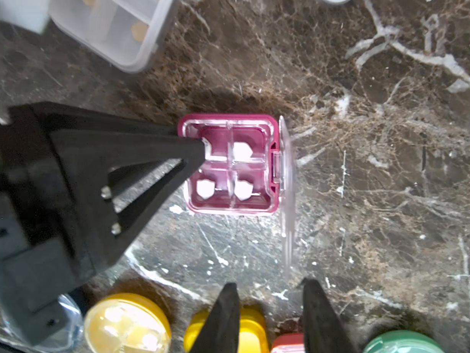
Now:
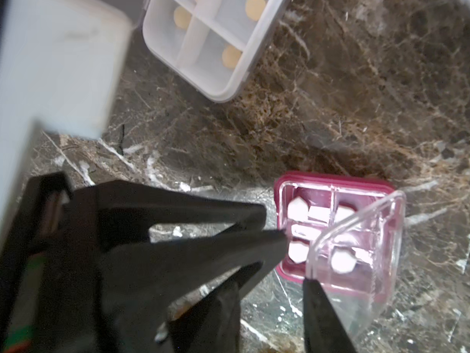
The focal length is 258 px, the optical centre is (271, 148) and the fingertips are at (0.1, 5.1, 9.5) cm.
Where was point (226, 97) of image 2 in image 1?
[138, 68]
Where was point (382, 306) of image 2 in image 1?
[291, 238]
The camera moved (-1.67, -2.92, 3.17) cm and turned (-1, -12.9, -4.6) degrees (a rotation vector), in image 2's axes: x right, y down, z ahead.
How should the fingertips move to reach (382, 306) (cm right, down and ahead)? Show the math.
Match in image 1: (291, 238)
Lens distortion: small
Without the rotation = (291, 238) rotated by (1, 12.9, 4.6) degrees = (344, 240)
Disparity in y = 240 - 306 = -66 px
Pixels from centre = 240 - 148 = 92 px
Depth = (focal length * move down - pixels from centre * move ahead) / disparity = (258 * (-2.92) - 92 * 3.17) / (-66) = (-753.36 - 291.64) / (-66) = -1045 / (-66) = 15.8 cm
Right of the camera: about 6.9 cm
Down from the camera: about 9.1 cm
Offset = (right, down, depth) - fingertips = (6.9, 9.1, 15.8) - (0.1, 5.1, 9.5) = (6.8, 4.0, 6.3) cm
Between the fingers? no
